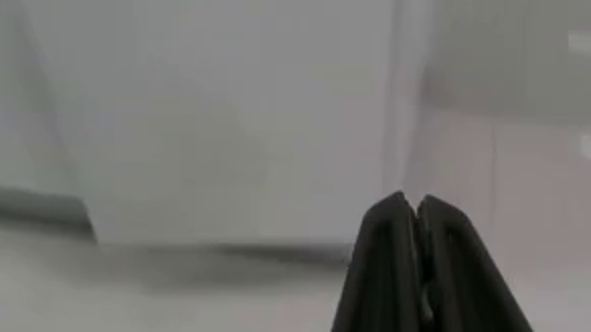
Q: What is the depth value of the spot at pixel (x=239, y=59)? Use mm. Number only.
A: 782
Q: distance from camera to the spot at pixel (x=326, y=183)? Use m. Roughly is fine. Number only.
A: 0.87
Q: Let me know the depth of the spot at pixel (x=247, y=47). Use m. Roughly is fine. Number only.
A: 0.77
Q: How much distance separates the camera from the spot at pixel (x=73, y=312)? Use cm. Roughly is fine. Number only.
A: 97
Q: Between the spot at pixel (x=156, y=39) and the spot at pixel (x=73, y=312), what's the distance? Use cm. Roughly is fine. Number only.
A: 43
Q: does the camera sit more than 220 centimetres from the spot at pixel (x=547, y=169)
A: no
